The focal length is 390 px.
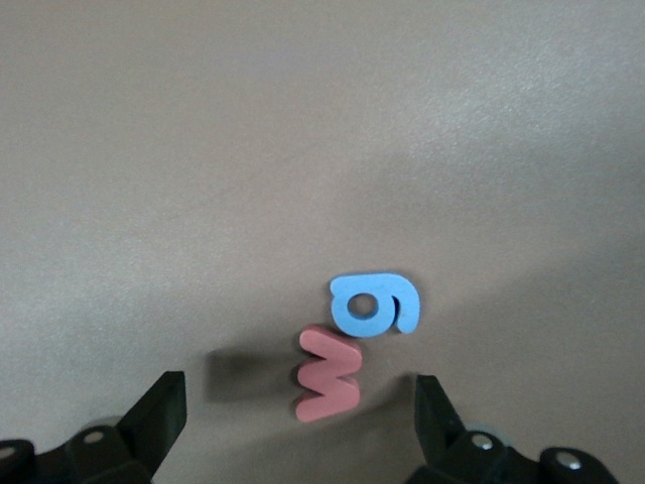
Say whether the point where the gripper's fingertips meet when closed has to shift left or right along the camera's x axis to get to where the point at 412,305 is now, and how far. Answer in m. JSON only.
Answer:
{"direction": "right", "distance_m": 0.042}

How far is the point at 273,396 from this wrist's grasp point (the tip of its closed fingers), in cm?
1.4

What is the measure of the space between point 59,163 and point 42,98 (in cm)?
2.7

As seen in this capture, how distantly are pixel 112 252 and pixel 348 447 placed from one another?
12.2cm

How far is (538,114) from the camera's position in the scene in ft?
0.476

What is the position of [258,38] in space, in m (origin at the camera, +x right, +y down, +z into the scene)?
(-0.026, -0.080, 0.149)

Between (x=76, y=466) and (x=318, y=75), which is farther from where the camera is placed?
(x=318, y=75)

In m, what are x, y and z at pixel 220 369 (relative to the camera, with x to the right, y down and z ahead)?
(-0.042, 0.049, 0.155)

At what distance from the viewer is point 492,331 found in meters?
0.149

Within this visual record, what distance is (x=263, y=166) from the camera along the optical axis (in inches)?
5.94

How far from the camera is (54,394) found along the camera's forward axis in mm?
159

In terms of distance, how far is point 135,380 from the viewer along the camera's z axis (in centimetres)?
15.7

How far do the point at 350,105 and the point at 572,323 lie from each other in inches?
4.67

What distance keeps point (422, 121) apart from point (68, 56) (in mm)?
142

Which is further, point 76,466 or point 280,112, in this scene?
point 280,112

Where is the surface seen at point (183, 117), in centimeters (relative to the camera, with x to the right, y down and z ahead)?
(-5.5, -5.0, 15.2)

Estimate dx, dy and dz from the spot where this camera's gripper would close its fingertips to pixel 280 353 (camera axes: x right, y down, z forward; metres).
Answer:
(-0.007, -0.020, -0.010)

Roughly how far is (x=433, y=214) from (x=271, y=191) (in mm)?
63

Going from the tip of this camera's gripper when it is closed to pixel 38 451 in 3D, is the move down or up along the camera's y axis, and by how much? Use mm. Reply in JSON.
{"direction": "down", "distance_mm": 23}

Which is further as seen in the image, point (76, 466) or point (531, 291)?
point (531, 291)

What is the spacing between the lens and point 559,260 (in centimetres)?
14.7

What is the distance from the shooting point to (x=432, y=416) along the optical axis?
4.87 inches

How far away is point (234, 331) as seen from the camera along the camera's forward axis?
0.507 feet

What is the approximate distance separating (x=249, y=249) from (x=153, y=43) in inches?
3.49

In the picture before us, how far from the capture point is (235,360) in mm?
155
